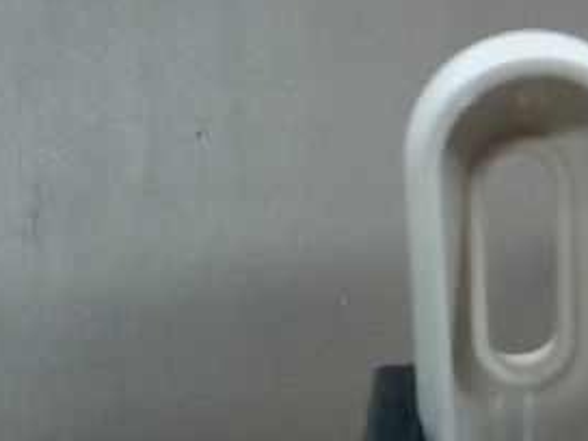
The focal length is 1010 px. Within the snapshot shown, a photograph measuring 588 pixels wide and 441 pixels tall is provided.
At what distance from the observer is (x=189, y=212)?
0.786 feet

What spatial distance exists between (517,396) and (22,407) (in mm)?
133

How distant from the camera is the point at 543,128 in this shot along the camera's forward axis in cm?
13.9

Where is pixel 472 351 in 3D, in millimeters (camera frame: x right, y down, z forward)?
(27, 20, 150)

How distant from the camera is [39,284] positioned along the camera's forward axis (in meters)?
0.243

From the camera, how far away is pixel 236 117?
239mm

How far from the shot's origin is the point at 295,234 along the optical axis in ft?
0.776

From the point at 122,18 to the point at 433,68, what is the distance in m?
0.073

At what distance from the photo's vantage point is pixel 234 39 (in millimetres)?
240

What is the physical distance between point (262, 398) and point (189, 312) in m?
0.026

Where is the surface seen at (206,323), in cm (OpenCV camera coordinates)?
(-2.0, 2.3, 23.8)

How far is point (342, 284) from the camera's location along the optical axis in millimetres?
235

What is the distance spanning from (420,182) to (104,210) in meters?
0.125

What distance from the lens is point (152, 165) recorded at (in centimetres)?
24.1

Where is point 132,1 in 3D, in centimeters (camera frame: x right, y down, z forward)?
(-3.7, -5.1, 24.3)

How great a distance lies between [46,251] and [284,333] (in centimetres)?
5.7

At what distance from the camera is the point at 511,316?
22.8 cm

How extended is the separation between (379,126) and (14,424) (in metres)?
0.107
